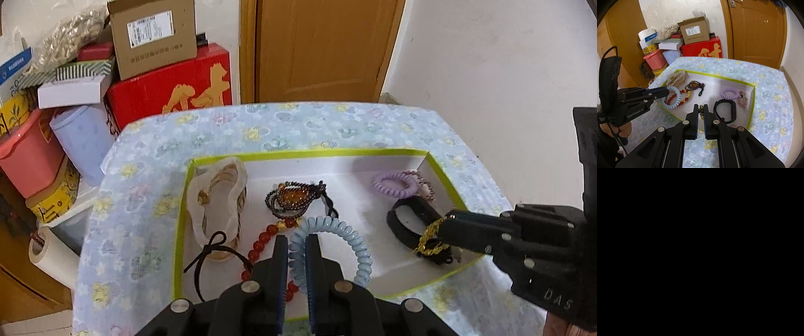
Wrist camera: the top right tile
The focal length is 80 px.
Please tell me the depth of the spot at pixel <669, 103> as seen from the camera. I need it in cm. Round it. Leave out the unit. 23
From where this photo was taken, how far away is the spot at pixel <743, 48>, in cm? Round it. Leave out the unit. 74
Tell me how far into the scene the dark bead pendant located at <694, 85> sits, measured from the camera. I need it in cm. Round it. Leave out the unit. 26
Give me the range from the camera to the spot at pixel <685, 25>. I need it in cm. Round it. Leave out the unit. 55
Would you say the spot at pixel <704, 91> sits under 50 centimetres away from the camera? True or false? true
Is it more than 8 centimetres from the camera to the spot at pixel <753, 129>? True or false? true
